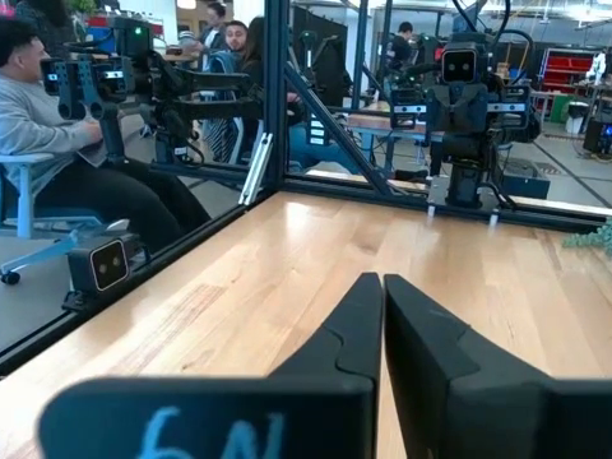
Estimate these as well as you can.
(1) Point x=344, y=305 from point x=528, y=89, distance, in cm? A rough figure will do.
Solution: I'd say 56 centimetres.
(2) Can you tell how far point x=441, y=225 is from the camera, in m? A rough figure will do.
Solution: The camera is 0.67 metres from point x=441, y=225.
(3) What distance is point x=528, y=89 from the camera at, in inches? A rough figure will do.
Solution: Maybe 20 inches.
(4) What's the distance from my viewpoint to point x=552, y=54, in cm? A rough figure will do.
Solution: I'd say 420 centimetres.
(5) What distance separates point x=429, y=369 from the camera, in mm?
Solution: The depth is 62 millimetres.
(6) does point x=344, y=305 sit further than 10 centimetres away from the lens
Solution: No.
